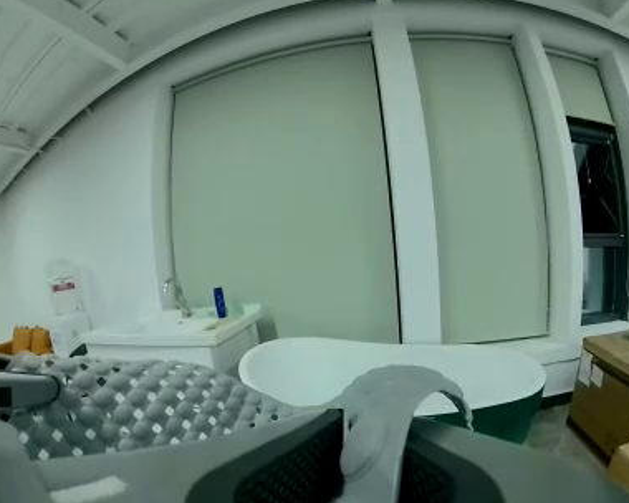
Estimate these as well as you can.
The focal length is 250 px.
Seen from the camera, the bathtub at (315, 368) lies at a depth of 3.6 feet.
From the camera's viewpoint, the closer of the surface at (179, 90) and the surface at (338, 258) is the surface at (338, 258).
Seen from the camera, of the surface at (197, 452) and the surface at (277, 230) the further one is the surface at (277, 230).
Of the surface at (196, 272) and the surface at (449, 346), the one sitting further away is the surface at (196, 272).
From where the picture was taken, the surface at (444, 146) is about 4.0 feet away.
